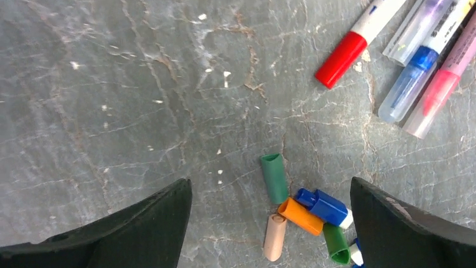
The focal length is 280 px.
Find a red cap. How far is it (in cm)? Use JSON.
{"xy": [353, 45], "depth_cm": 14.1}
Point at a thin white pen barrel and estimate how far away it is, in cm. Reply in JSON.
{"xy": [382, 9], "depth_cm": 14.0}
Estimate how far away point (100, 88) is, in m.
0.156
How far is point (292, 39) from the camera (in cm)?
14.9
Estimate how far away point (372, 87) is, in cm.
15.9
